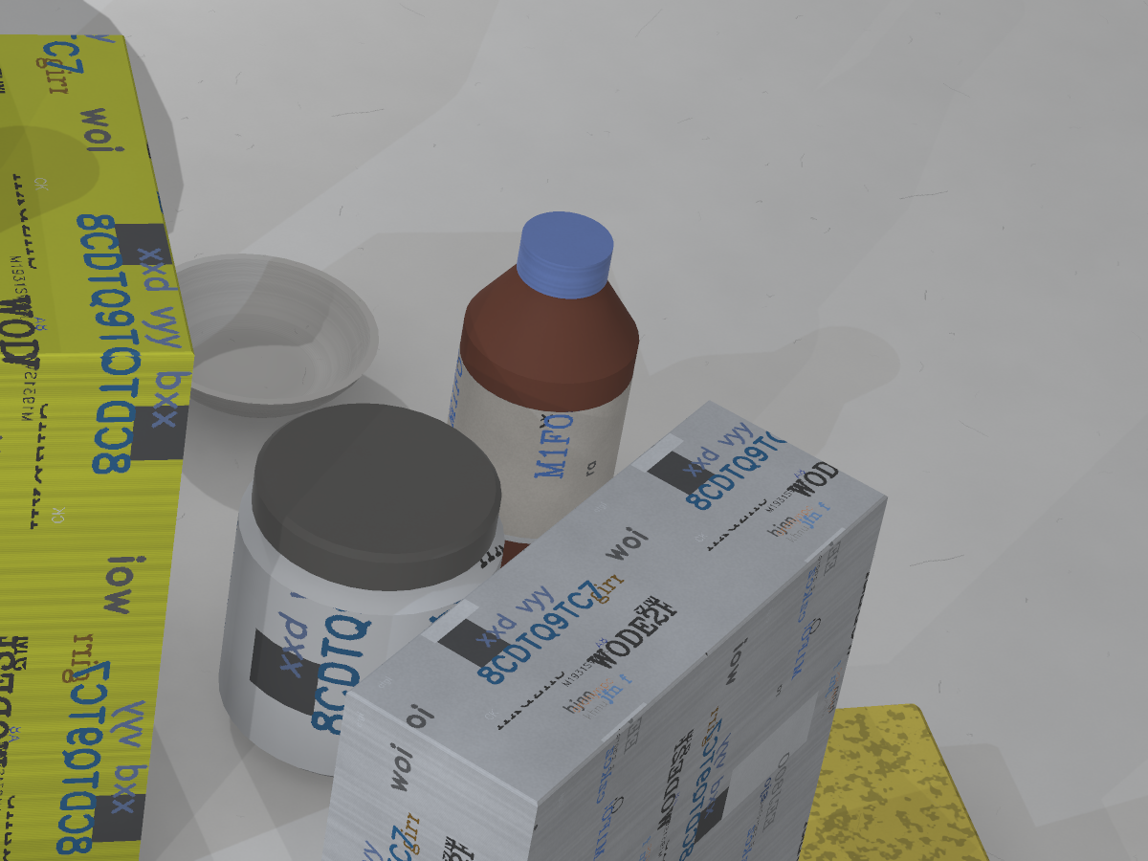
1. Guess how far point 229,703 is from the lens.
(A) 1.92 m
(B) 1.32 m
(B) 1.32 m
2. Find out if point 351,376 is farther than 2 m from the camera
(A) Yes
(B) No
(B) No
3. I'd like the distance from the camera to the bowl seen at 272,334.
(A) 1.48 m
(B) 0.94 m
(C) 0.59 m
(A) 1.48 m
4. Who is nearer to the camera, the bottle seen at 546,374 or point 108,443?
(A) the bottle seen at 546,374
(B) point 108,443
(B) point 108,443
